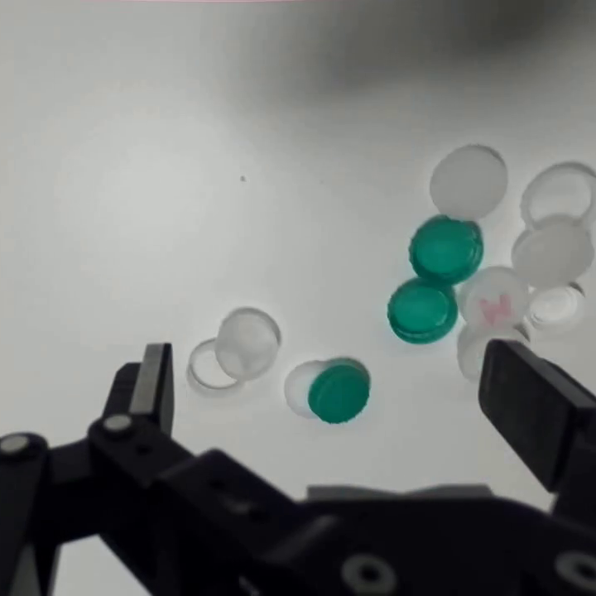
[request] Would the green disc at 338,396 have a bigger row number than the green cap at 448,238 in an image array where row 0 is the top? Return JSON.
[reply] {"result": "yes"}
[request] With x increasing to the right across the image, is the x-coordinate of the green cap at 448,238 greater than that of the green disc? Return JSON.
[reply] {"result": "yes"}
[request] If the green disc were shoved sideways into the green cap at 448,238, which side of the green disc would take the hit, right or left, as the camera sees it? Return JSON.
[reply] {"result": "right"}
